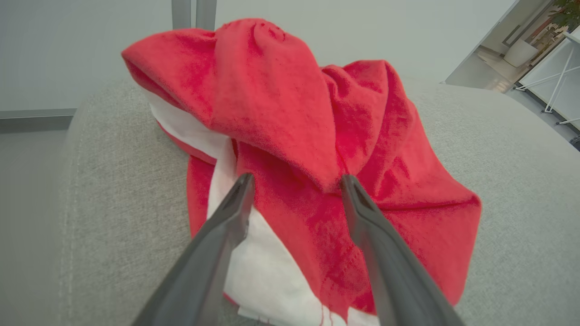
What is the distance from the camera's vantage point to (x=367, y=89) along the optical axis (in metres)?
0.12

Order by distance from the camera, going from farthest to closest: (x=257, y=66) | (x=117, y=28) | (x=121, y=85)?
1. (x=117, y=28)
2. (x=121, y=85)
3. (x=257, y=66)

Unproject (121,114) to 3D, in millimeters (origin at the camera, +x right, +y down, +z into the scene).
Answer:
(-145, -41, 188)

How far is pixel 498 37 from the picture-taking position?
3.20 metres

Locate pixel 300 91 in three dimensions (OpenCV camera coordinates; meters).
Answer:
(0.005, -0.033, 0.104)

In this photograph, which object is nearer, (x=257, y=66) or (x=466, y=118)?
(x=257, y=66)

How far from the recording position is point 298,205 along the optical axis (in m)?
0.12

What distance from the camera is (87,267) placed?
124 mm

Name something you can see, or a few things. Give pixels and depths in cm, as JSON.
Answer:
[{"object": "seat", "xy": [521, 159], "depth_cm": 31.7}]

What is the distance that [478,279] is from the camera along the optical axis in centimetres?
16.3

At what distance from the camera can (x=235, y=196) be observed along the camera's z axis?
9.3cm

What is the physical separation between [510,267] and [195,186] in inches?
10.33

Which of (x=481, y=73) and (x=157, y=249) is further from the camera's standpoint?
(x=481, y=73)

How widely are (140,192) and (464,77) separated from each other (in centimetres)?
293.8

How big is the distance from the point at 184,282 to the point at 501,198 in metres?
0.32

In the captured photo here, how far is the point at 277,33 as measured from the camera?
119 millimetres

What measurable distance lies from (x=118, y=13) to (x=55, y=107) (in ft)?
0.84

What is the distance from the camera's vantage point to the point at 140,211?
0.14 m
